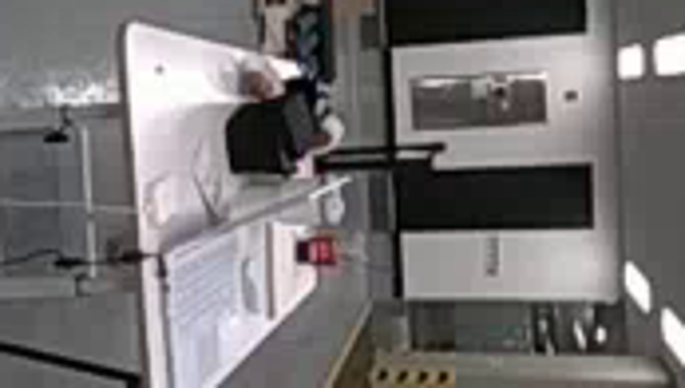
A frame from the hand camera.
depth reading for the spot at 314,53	579 centimeters.
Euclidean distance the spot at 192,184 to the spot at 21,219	94 centimeters.
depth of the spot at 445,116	952 centimeters.
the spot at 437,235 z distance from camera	993 centimeters.
